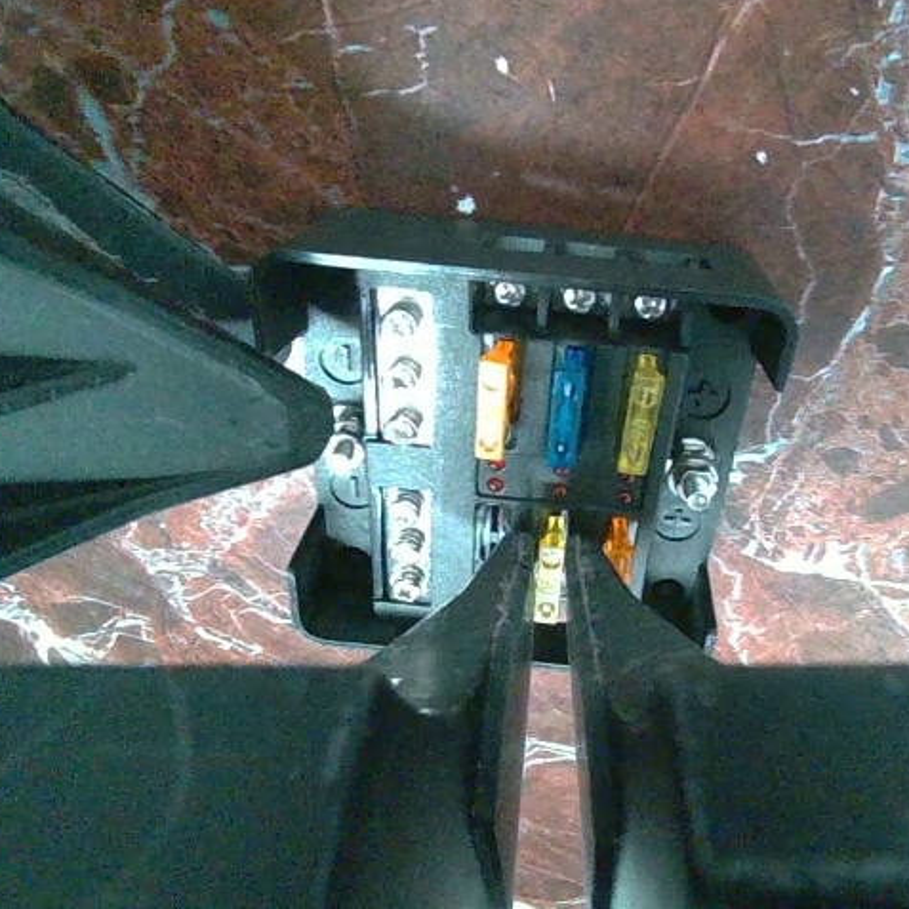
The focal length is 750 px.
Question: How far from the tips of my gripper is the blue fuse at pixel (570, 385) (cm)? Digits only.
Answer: 3.9

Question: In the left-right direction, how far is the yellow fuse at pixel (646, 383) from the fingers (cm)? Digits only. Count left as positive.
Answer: -2.1

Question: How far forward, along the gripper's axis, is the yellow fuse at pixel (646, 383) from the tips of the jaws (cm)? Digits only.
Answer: 0.8

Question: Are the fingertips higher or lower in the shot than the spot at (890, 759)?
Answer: higher

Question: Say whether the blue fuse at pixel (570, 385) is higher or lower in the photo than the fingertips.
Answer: higher

